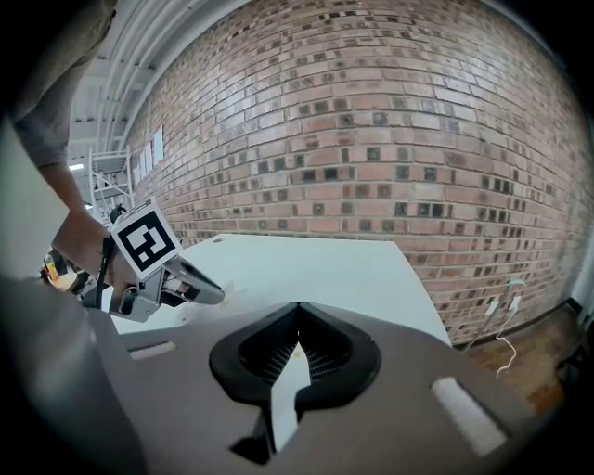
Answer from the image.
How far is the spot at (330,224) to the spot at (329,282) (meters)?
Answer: Somewhere around 0.273 m.
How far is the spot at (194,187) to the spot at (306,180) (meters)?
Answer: Somewhere around 0.690 m.
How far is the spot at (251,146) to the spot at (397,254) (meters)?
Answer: Somewhere around 0.652 m.
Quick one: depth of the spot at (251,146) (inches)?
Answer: Roughly 19.9 in from the viewpoint.
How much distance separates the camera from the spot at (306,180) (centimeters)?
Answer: 48.2 cm, roughly.
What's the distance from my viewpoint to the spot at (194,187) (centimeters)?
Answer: About 69.7 cm.
